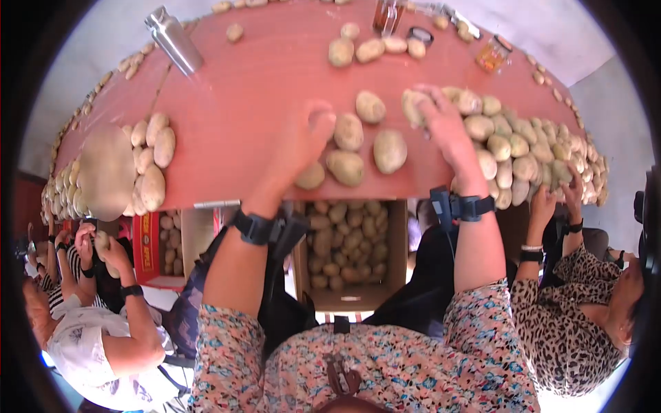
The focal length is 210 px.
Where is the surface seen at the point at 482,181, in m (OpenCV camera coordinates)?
(0.197, -0.052, 0.238)

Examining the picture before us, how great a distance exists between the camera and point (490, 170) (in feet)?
0.983

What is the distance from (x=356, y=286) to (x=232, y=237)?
50.9cm

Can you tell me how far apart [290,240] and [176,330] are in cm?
45.7

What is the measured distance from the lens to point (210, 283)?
0.242 metres

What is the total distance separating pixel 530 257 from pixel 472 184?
0.868 feet

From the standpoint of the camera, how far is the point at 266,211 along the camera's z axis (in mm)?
240

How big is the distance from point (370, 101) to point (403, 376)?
423 millimetres

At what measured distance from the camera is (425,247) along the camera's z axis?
0.442 metres

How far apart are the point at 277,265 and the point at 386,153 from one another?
0.244 meters

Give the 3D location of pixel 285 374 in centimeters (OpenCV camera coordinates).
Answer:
(-6.6, 19.2, 20.6)

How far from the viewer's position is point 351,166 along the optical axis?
1.068ft

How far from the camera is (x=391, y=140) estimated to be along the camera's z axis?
0.324 meters

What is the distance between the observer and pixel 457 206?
279mm

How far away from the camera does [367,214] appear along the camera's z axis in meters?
0.621

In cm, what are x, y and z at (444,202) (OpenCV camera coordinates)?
(15.9, -2.7, 29.0)

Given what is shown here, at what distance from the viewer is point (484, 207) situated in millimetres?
242
